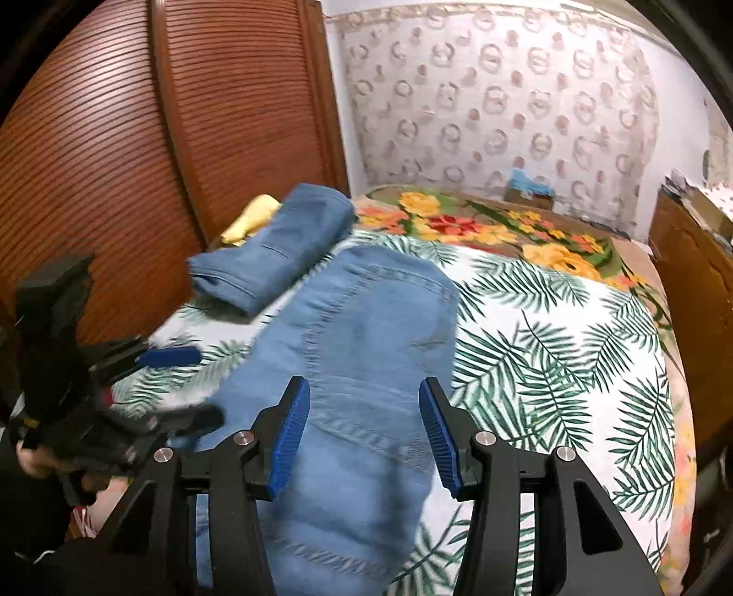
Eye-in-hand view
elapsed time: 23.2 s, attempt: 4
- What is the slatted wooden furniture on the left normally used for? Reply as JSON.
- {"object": "wardrobe", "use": "storing clothes"}
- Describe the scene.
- A pair of blue denim jeans is spread over a bed with a green-and-white leaf-print cover, with part of the denim hanging down towards the camera. Black gripper jaws with blue pads are in the foreground, and a similar device is on the left. Behind the bed are a slatted wooden wardrobe and a pale curtain with a ring pattern.
- please estimate depth for the surface at (429, 107)
(Unit: centimeters) Roughly is fine. Reply in plain English.
- That's 162 cm.
- Distance of the leaf-print bedspread at (572, 330) from the lens? (Unit: centimeters) Roughly is fine. Reply in plain English.
- The leaf-print bedspread at (572, 330) sits about 33 cm away.
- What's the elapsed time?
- The elapsed time is 23.2 s.
- If you stretched a string from the leaf-print bedspread at (572, 330) straight to the surface at (434, 561), how long would it be? (Unit: centimeters) Roughly is fine. Reply in plain English.
- Estimated: 32 cm.
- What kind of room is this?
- It looks like a bedroom.
